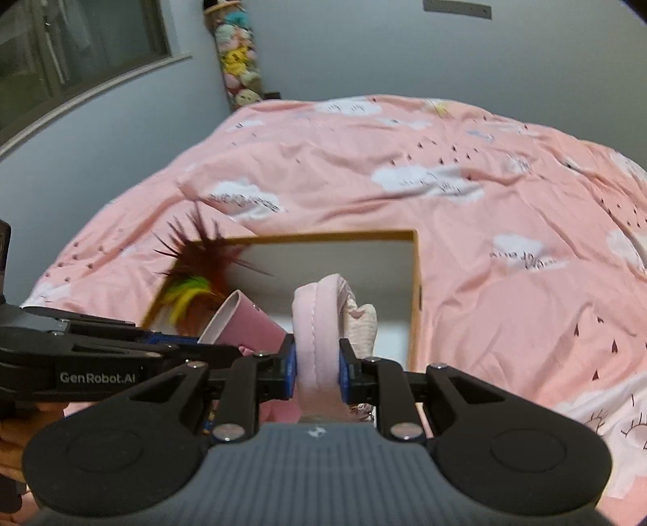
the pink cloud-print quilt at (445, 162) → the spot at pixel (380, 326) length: 44 cm
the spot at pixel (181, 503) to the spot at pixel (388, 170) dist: 63 cm
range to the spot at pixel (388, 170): 59 cm
